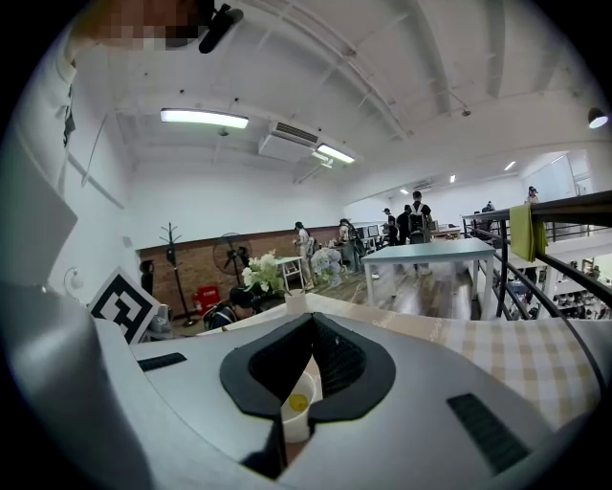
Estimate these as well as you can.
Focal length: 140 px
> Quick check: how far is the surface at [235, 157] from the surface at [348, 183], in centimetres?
approximately 352.1 cm
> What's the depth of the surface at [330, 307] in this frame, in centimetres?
approximately 55.9 cm
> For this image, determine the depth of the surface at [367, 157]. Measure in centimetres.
approximately 386.9 cm
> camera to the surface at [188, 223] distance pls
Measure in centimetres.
approximately 226.9 cm
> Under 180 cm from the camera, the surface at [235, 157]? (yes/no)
no
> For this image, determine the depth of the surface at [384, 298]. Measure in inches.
approximately 73.5 in
